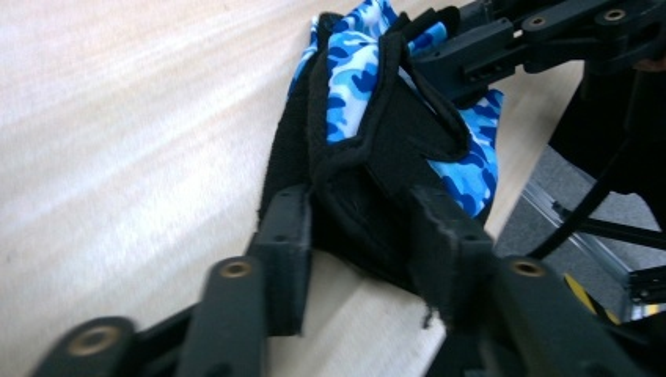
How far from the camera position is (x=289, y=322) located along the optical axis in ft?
0.23

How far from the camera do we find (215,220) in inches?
4.15

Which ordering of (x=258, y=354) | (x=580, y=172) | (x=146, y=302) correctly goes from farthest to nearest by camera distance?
(x=580, y=172) → (x=146, y=302) → (x=258, y=354)

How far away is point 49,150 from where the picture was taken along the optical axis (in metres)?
0.10

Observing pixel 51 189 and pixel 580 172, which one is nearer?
pixel 51 189

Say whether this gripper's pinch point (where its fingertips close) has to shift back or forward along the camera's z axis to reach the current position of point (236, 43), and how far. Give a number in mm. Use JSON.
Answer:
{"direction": "forward", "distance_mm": 27}

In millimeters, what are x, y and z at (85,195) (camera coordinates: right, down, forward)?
(-70, 2, 96)

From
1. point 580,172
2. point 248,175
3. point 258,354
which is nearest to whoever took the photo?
point 258,354

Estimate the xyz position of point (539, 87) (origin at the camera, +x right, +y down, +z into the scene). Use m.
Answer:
(0.128, -0.063, 0.210)

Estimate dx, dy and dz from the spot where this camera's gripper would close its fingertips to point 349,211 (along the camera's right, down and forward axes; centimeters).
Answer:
(-0.5, -0.2, -2.5)

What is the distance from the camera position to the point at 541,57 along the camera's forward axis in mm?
131

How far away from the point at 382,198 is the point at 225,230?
4.9 cm

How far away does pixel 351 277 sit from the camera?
11.3cm

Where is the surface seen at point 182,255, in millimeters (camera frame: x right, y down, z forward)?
(-43, 19, 98)

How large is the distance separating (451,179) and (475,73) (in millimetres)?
51

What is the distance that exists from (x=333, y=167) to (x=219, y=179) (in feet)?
0.15

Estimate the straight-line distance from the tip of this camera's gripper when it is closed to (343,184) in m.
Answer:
0.03

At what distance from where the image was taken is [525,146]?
0.18 meters

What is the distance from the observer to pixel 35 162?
0.310 feet

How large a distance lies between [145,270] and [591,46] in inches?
6.52

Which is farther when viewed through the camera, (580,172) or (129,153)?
(580,172)

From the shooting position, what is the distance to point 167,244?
97 millimetres

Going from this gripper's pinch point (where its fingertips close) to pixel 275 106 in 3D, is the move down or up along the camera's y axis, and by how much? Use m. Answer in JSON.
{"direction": "up", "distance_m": 0.040}

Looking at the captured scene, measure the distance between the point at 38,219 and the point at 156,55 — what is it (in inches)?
2.67

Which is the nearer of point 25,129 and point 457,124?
point 25,129

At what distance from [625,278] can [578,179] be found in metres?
0.43

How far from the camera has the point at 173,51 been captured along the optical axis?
0.13 meters
